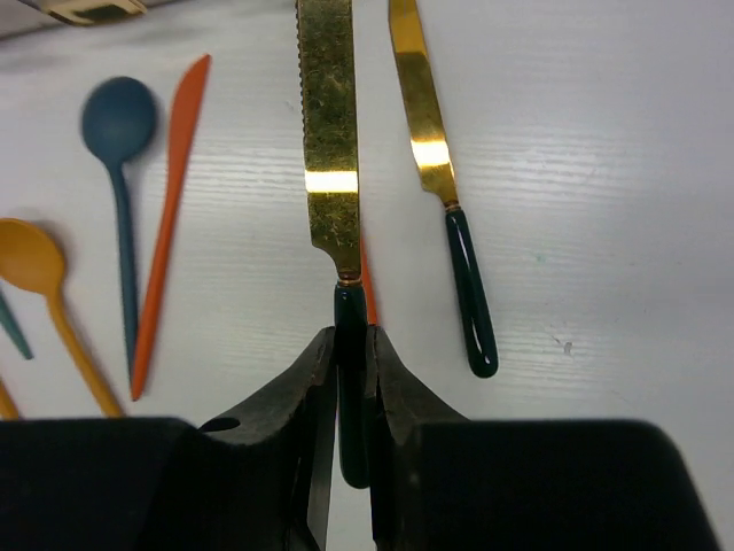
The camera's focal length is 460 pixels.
(1) What's the distance to the surface at (184, 318) from the camera position?
Solution: It's about 245 millimeters away.
(2) How long would a straight line from the surface at (608, 176) to the surface at (65, 414) be?
Solution: My estimate is 323 millimeters.
(3) Check: the surface at (46, 23) nearer than 500 millimeters to camera? True or false?
Solution: True.
(4) From this vantage point, how far off is the surface at (390, 196)?
Solution: Somewhere near 220 millimeters.
(5) camera to the surface at (65, 414) longer than camera to the surface at (664, 289)? True or false?
Solution: True.
